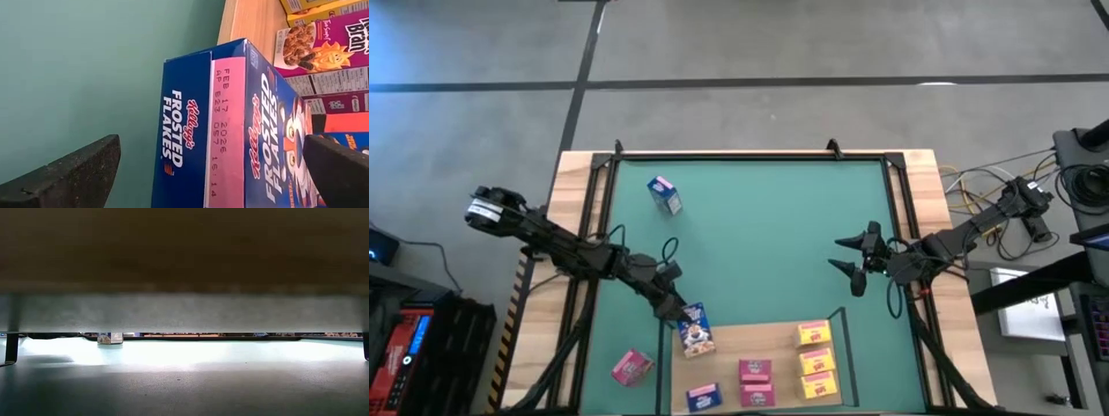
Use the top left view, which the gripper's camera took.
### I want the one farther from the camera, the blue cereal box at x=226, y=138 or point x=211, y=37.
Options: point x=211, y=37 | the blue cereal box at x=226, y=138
point x=211, y=37

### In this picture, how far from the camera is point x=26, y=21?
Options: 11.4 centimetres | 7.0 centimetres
11.4 centimetres

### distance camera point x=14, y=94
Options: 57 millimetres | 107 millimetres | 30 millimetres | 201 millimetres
107 millimetres

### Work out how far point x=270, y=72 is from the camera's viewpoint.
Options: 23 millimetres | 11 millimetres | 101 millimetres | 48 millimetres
101 millimetres

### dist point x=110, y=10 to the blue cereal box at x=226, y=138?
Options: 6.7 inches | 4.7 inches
4.7 inches

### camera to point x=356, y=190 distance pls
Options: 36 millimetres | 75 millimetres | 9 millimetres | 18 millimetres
75 millimetres

